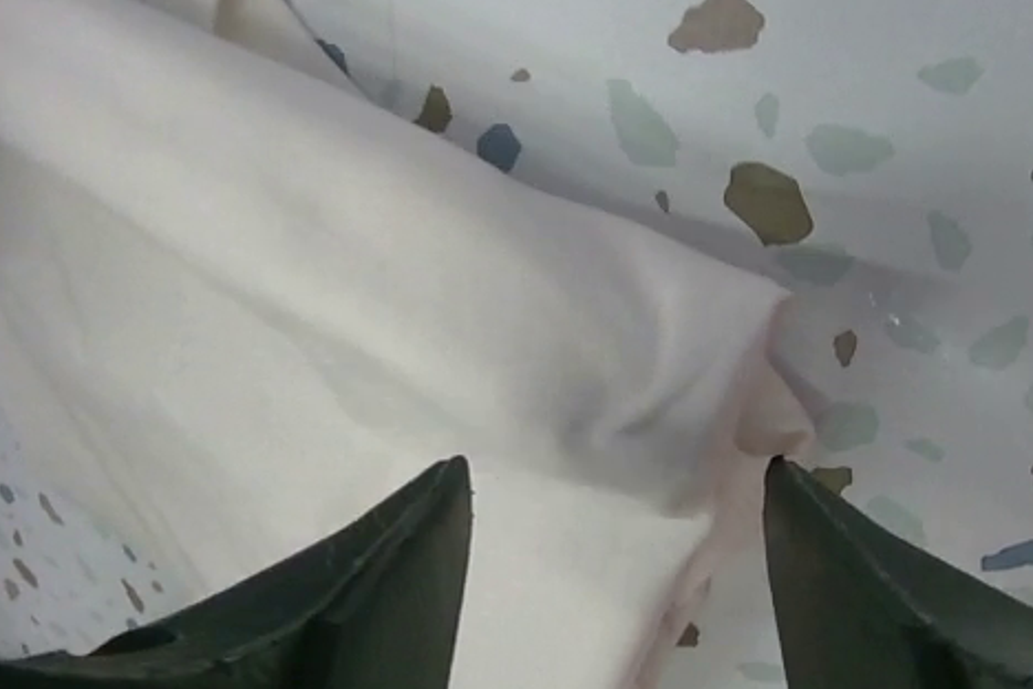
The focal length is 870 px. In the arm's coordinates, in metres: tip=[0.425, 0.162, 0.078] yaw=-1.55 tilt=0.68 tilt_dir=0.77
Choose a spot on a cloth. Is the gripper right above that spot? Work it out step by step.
Cloth: at (254, 301)
Going straight down, the gripper lands at: (662, 436)
Gap right in the picture ~ -0.099 m
Gap up in the picture ~ 0.014 m
Picture right, in the arm's axes = (cos(yaw), sin(yaw)) = (cos(-1.55), sin(-1.55)) = (0.021, -1.000)
Picture up, in the arm's axes = (-sin(yaw), cos(yaw)) = (1.000, 0.021)
Move = gap right * picture right + gap up * picture up = -0.099 * (0.021, -1.000) + 0.014 * (1.000, 0.021) = (0.012, 0.099) m
Goal = tip + move = (0.425, 0.162) + (0.012, 0.099) = (0.437, 0.261) m
Distance to move = sqrt(0.012**2 + 0.099**2) = 0.100 m
Lined up (within 0.02 m)? 0.100 >= 0.02, so no
